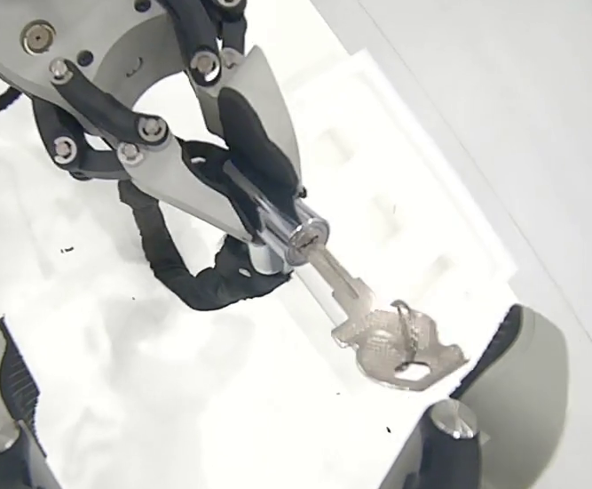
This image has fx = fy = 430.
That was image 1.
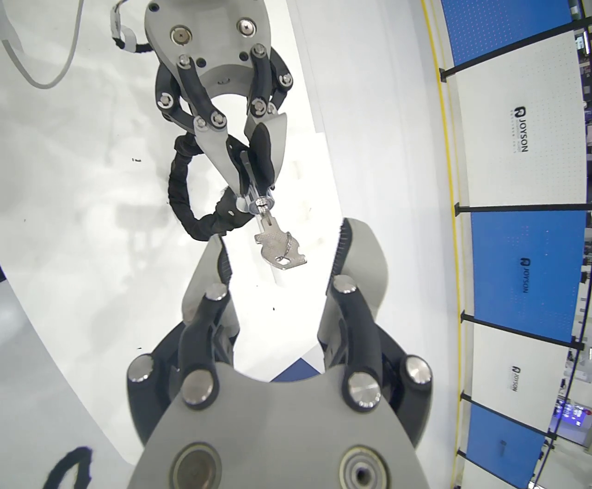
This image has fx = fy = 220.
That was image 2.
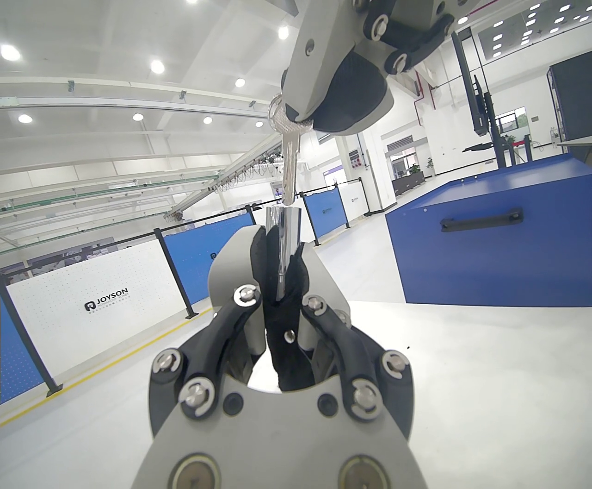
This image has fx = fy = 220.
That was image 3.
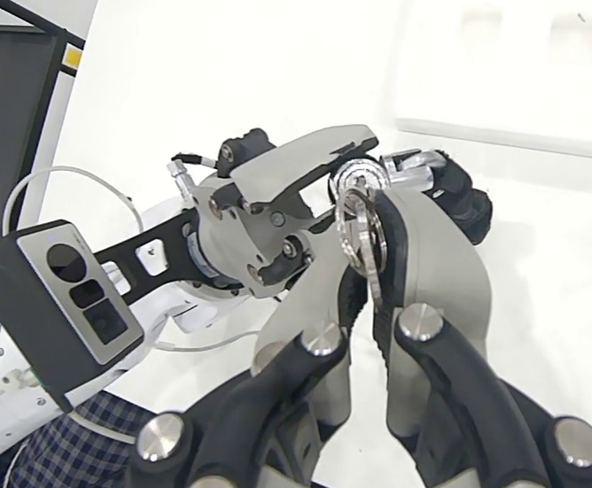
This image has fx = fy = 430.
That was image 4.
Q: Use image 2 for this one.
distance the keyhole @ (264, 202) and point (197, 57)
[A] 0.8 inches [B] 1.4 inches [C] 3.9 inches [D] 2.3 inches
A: [C]
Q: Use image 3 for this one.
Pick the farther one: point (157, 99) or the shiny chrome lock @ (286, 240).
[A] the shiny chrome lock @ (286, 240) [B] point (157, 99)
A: [B]
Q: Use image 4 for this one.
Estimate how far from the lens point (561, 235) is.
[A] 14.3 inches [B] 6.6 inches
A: [A]
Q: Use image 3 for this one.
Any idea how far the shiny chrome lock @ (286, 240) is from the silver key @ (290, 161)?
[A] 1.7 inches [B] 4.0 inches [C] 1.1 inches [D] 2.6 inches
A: [A]
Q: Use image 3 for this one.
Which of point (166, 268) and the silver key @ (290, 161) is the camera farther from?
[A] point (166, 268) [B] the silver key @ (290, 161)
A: [A]
